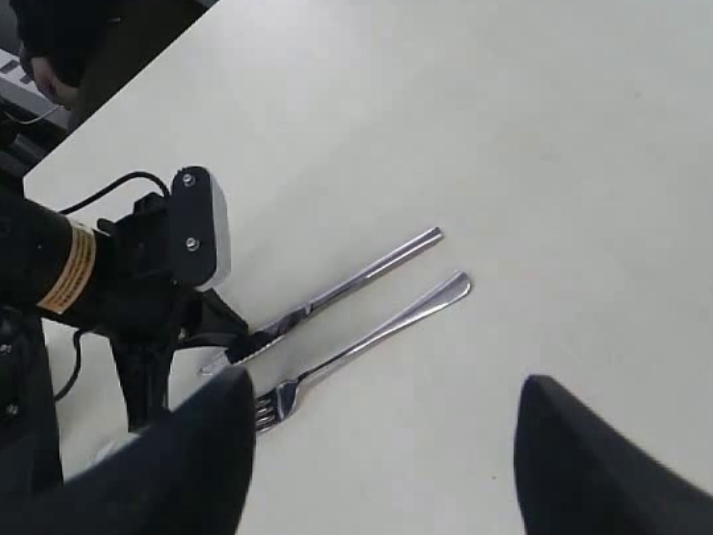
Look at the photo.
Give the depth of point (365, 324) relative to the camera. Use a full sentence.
Point (365, 324) lies at roughly 43.8 cm from the camera.
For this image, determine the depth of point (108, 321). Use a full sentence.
The camera sees point (108, 321) at a depth of 37.4 cm.
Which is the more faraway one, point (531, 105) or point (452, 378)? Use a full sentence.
When point (531, 105) and point (452, 378) are compared by camera distance, the farther is point (531, 105).
